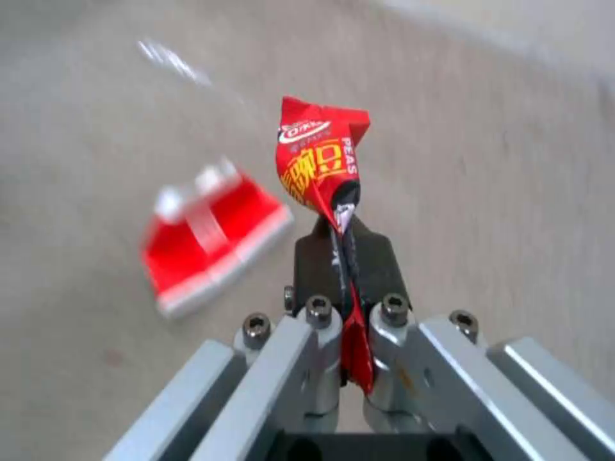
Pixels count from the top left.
Prompt: I'd like the distance from the camera to point x=319, y=118. [cm]
Response: 14.3 cm

Prompt: What distance is point x=86, y=139 from the camera at? [cm]
Response: 42.1 cm

Prompt: Tell me how far into the scene point x=350, y=27 sits, measured from the camera. [cm]
Response: 65.0 cm

Prompt: Camera-wise, point x=428, y=173 or point x=593, y=86, which is closer?
Response: point x=428, y=173

Prompt: What is the direct line distance between point x=428, y=173 and point x=350, y=27? [cm]
Response: 34.4 cm

